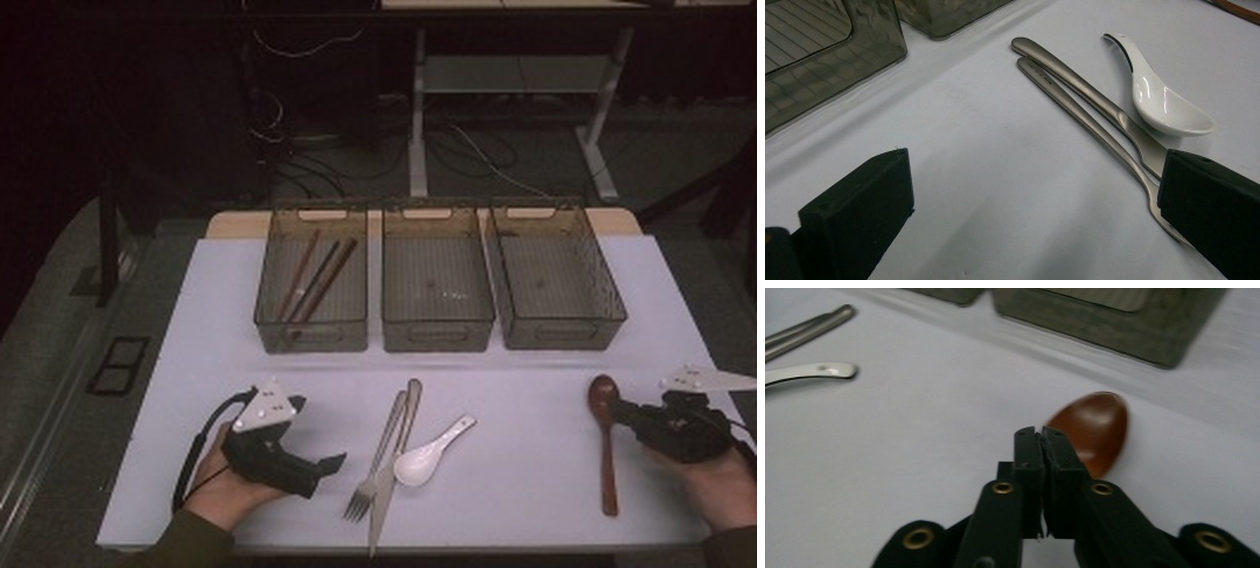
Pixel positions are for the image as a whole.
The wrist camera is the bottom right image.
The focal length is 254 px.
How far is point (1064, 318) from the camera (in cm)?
17.7
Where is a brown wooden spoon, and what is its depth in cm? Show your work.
Position in the image: (1091, 428)
Endpoints: (1075, 401), (1119, 451)
Size in pixels = √((1119 − 1075)² + (451 − 401)²) = 67 px
True size ≈ 3.6 cm
Distance from the camera = focal length × true size ÷ size in pixels = 254 × 3.6 ÷ 67 = 13.6 cm
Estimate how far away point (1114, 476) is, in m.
0.13
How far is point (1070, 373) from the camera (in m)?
0.17
